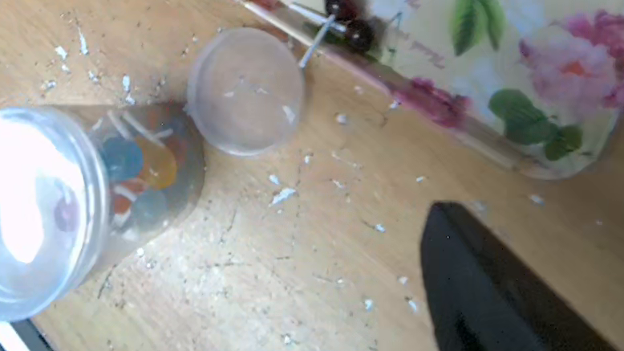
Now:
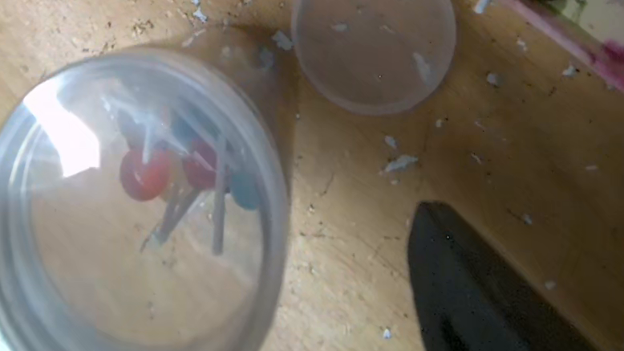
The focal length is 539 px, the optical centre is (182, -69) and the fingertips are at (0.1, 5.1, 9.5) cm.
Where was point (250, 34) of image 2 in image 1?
[165, 108]
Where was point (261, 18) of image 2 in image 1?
[173, 96]
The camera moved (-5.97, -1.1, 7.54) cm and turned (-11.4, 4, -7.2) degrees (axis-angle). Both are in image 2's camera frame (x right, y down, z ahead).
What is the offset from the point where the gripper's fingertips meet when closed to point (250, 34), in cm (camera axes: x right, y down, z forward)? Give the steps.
In image 1: (165, 108)
Lens distortion: small
With the camera's turn undone = (165, 108) rotated by (11.4, -4, 7.2) degrees = (114, -10)
Shift in x = 114 - 250 = -136 px
Pixels from centre = 114 - 182 = -68 px
Depth = (focal length * move right - pixels from centre * move ahead) / shift = (539 * (-5.97) - (-68) * 7.54) / (-136) = (-3217.83 - (-512.72)) / (-136) = -2705.11 / (-136) = 19.9 cm
Right of the camera ≈ 2.5 cm
Down from the camera ≈ 3.5 cm
Offset = (right, down, depth) - fingertips = (2.5, 3.5, 19.9) - (0.1, 5.1, 9.5) = (2.4, -1.6, 10.4) cm
Would closing now pinch that exact spot? no
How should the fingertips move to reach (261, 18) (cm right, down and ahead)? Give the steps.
In image 1: (173, 96)
Lens distortion: small
With the camera's turn undone = (173, 96) rotated by (11.4, -4, 7.2) degrees = (123, -20)
Shift in x = 123 - 261 = -138 px
Pixels from centre = 123 - 182 = -59 px
Depth = (focal length * move right - pixels from centre * move ahead) / shift = (539 * (-5.97) - (-59) * 7.54) / (-138) = (-3217.83 - (-444.86)) / (-138) = -2772.97 / (-138) = 20.1 cm
Right of the camera ≈ 2.9 cm
Down from the camera ≈ 3.0 cm
Offset = (right, down, depth) - fingertips = (2.9, 3.0, 20.1) - (0.1, 5.1, 9.5) = (2.8, -2.1, 10.6) cm
Would closing now pinch that exact spot? no
